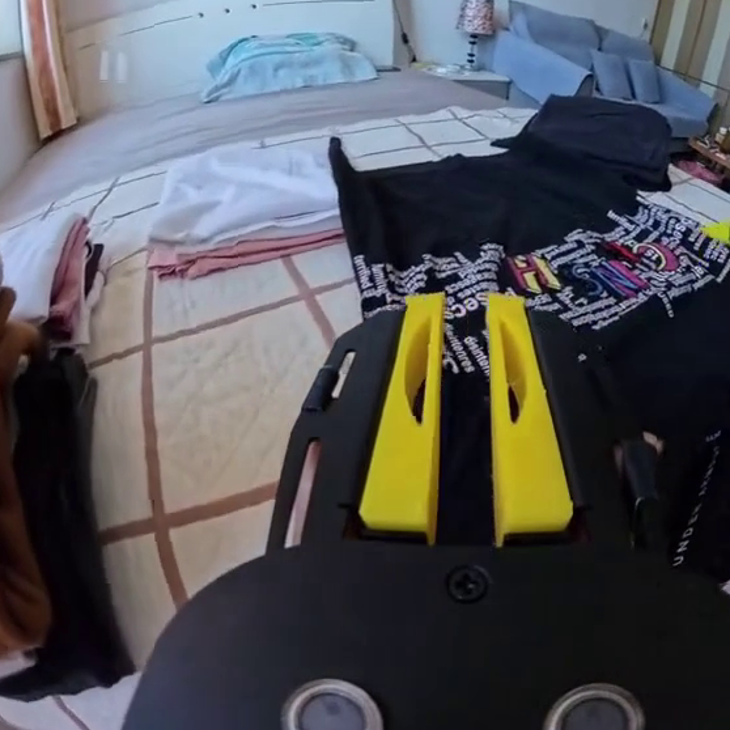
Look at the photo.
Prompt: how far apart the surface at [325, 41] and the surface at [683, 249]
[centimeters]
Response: 181.8 cm

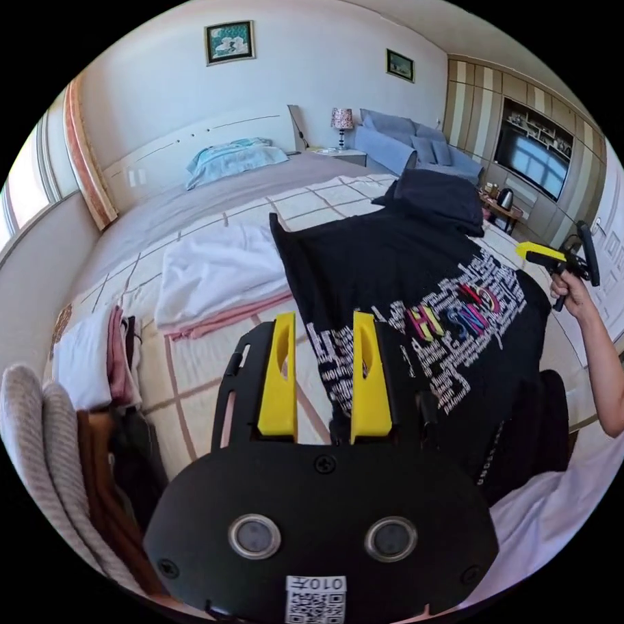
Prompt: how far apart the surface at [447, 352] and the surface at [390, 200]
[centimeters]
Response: 54.0 cm

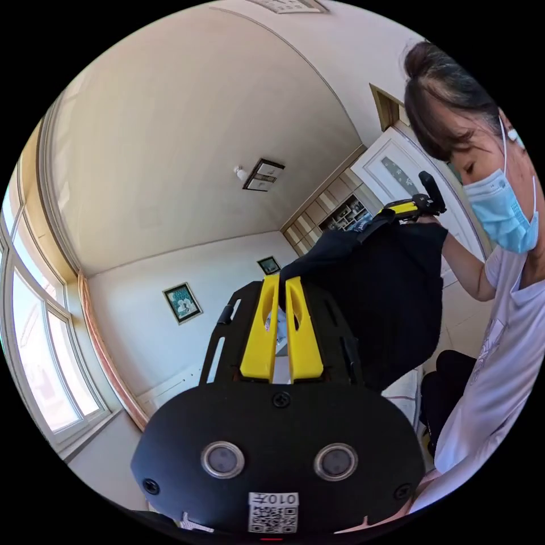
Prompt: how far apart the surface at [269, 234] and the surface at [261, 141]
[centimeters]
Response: 266.9 cm

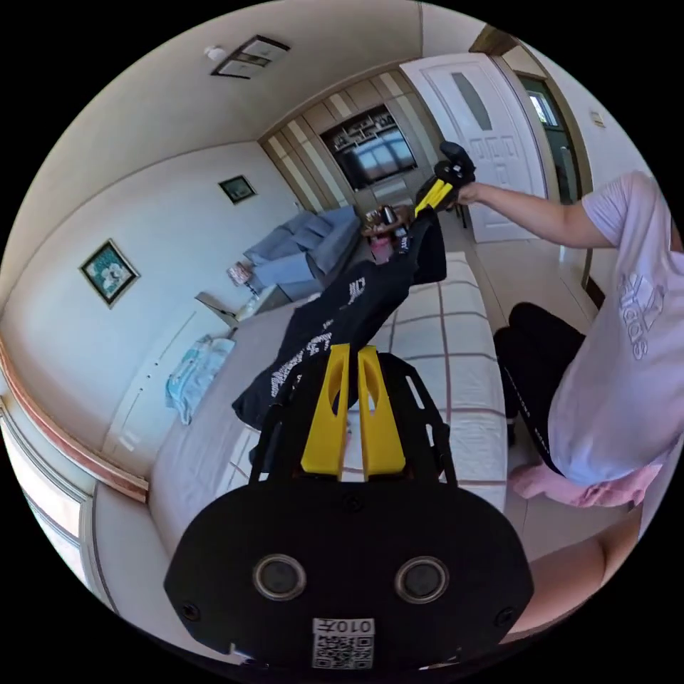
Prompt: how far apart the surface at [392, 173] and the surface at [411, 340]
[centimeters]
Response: 345.4 cm

